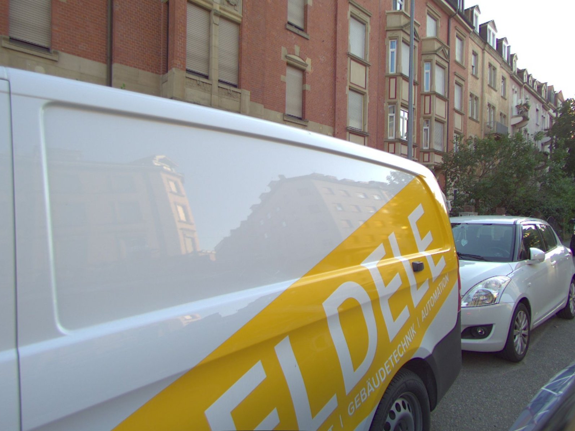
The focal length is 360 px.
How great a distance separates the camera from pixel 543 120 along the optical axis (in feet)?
146

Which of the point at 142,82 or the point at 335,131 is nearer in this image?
the point at 142,82

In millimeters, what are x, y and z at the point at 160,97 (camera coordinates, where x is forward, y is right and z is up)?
(1217, -445, 397)

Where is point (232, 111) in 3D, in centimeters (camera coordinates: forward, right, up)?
(140, -22, 40)

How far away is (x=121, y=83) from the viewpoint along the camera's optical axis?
1.06 meters

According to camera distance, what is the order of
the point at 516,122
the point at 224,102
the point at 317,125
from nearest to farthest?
the point at 224,102
the point at 317,125
the point at 516,122

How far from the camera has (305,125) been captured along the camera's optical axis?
166 centimetres

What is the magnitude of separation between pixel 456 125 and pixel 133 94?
95.6ft

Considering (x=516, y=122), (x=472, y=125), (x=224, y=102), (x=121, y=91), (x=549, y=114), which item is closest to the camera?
(x=121, y=91)

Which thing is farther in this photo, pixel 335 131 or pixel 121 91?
pixel 335 131

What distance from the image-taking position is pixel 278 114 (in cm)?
148

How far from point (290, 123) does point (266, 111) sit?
0.77ft

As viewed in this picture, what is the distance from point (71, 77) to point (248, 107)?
1.98ft

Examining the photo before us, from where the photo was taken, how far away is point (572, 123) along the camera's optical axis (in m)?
34.0

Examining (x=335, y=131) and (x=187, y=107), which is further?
(x=335, y=131)

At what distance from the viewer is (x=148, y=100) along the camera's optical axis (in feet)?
3.62

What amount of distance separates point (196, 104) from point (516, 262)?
164 inches

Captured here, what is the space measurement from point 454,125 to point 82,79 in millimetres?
28844

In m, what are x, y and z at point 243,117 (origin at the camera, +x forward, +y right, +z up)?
(1.37, -0.17, 0.36)

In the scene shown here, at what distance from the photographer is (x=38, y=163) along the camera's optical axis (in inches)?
40.2

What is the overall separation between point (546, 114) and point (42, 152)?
57.3 m

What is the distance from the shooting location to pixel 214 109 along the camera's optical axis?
1321 millimetres

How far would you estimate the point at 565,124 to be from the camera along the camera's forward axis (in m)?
37.8
